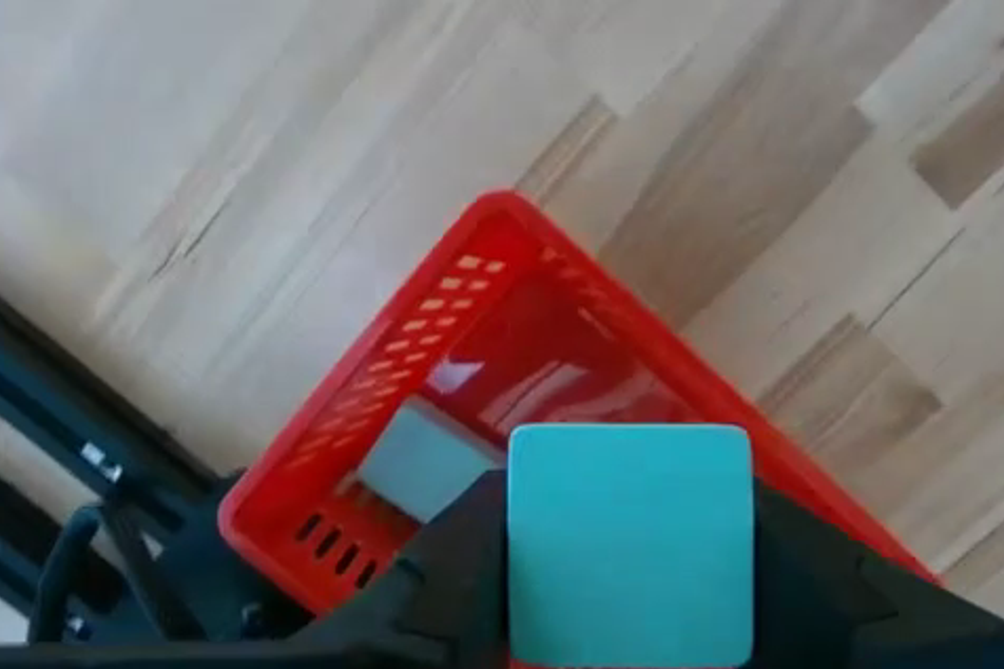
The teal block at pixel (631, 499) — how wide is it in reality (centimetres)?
3.0 cm or so.

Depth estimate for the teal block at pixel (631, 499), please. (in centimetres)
Roughly 8.4 cm from the viewpoint.

